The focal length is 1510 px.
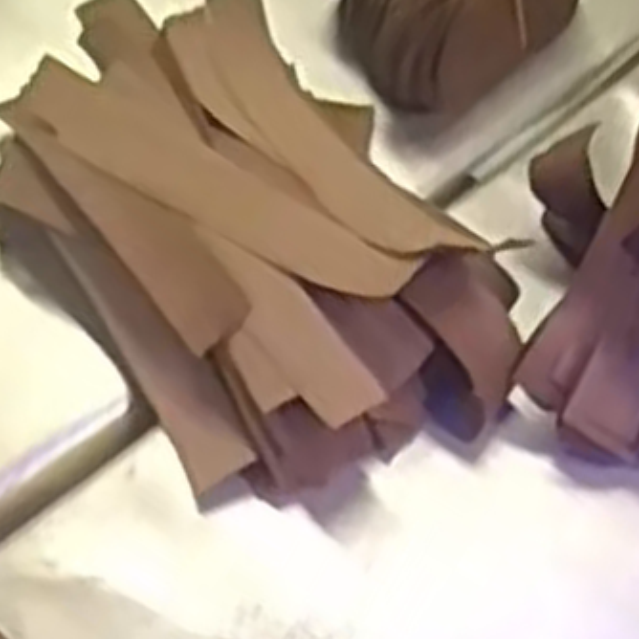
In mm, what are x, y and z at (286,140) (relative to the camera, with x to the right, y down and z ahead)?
(-9, -47, 410)

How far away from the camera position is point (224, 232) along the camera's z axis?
392mm

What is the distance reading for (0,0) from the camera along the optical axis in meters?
0.480

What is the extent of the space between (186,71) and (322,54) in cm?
7.0

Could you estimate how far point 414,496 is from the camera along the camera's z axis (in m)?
0.393

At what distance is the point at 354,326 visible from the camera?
38.5cm

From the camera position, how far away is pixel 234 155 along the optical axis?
1.325ft

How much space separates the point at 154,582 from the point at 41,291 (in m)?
0.096

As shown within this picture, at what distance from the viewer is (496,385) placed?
0.393 meters

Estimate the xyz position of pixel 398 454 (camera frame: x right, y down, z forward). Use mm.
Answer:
(21, 36, 397)

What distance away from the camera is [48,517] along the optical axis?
388 mm

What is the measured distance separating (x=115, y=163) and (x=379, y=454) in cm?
10.2

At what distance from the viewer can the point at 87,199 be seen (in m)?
0.400

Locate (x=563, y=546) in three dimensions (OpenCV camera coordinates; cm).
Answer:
(6.3, 5.9, 38.7)

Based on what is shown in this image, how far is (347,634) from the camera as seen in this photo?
0.372m

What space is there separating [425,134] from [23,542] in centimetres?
17.0

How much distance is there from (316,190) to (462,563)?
10.4cm
